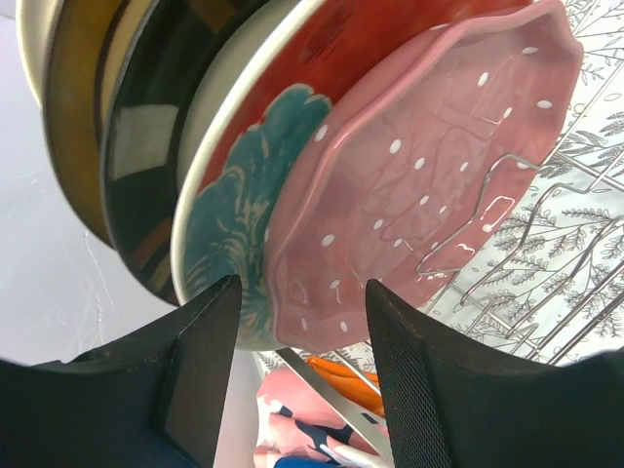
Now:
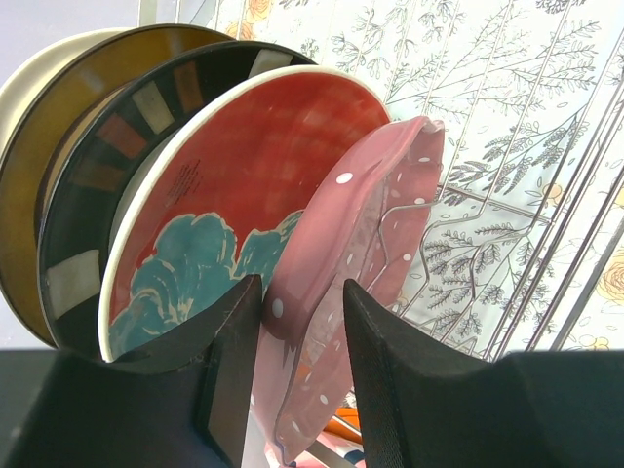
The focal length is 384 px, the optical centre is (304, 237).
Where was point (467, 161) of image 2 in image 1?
[580, 130]
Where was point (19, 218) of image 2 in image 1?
[84, 45]
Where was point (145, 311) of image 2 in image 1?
[226, 197]
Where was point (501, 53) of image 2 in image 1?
out of view
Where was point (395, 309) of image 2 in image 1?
[441, 278]
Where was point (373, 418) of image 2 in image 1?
on the gripper
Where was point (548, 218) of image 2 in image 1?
out of view
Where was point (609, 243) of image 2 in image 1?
out of view
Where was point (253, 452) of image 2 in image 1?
[240, 394]
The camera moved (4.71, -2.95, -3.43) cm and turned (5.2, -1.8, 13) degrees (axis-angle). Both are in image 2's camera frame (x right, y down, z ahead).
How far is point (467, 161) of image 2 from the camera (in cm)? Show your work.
Match in image 1: (580, 130)
Lens distortion: small
With the camera's turn undone = (580, 130) rotated by (-5.2, 1.8, -13) degrees = (563, 105)
Shift in x = 563 - 467 = 96 px
Pixels from centre = 563 - 304 = 259 px
Depth = (focal length * move right - pixels from centre * move ahead) / shift = (384 * 4.71 - 259 * (-3.43)) / 96 = (1808.64 - (-888.37)) / 96 = 2697.01 / 96 = 28.1 cm
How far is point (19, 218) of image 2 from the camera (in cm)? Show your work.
Match in image 1: (84, 45)
Lens distortion: small
With the camera's turn undone = (84, 45) rotated by (-5.2, 1.8, -13) degrees = (75, 139)
Shift in y = 139 - 218 = -79 px
Pixels from centre = 139 - 237 = -98 px
Depth = (focal length * move down - pixels from centre * move ahead) / shift = (384 * (-2.95) - (-98) * (-3.43)) / (-79) = (-1132.8 - 336.14) / (-79) = -1468.94 / (-79) = 18.6 cm
